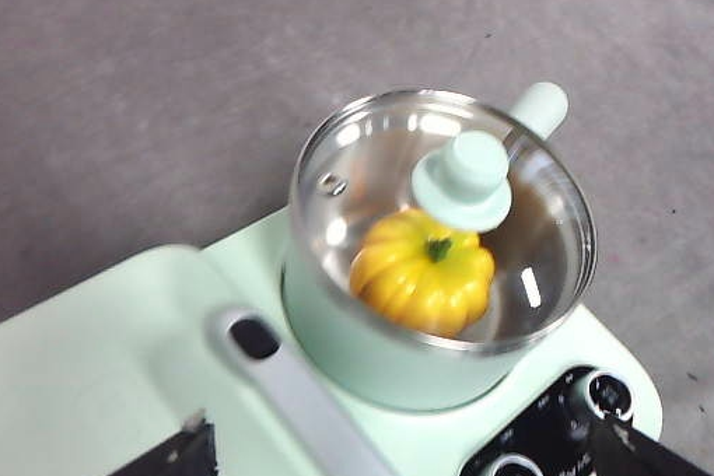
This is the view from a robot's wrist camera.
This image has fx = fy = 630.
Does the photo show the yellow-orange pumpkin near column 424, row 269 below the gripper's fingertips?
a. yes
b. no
b
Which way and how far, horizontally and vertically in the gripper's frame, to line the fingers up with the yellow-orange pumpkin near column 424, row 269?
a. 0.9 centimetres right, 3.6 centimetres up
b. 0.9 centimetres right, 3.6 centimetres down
b
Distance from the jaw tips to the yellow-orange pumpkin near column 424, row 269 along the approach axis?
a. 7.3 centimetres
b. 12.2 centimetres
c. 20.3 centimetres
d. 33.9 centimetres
c
